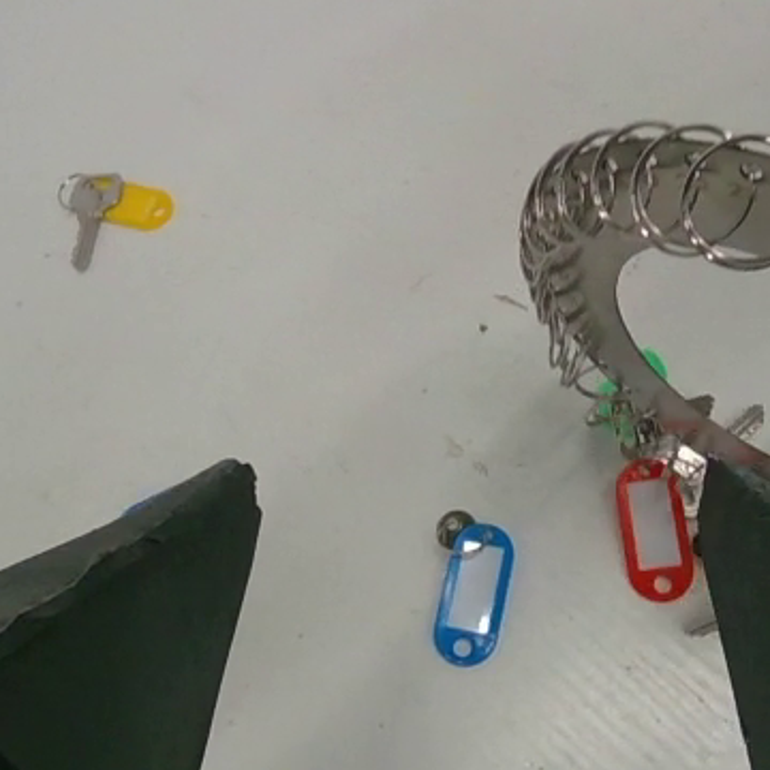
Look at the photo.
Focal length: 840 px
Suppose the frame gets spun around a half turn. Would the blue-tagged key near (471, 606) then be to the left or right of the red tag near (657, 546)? right
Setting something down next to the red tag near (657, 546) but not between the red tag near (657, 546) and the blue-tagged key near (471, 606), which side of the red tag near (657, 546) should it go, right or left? right
